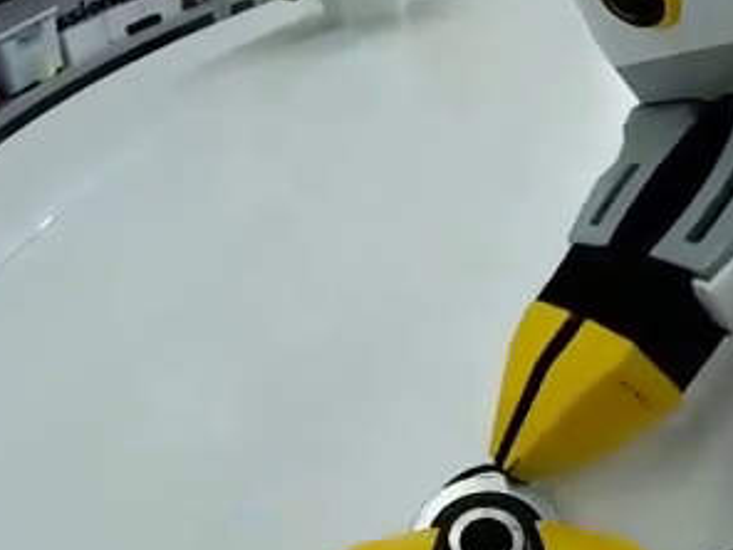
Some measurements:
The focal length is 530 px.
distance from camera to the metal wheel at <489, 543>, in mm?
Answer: I'd estimate 118 mm.
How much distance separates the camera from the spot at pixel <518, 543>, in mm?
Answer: Around 113 mm.
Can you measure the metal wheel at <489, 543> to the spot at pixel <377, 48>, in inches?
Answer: Looks like 22 in.
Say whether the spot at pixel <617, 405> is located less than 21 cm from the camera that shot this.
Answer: Yes.
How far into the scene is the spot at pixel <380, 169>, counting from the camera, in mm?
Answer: Somewhere near 323 mm.
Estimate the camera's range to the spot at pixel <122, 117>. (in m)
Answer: Depth: 0.62 m.
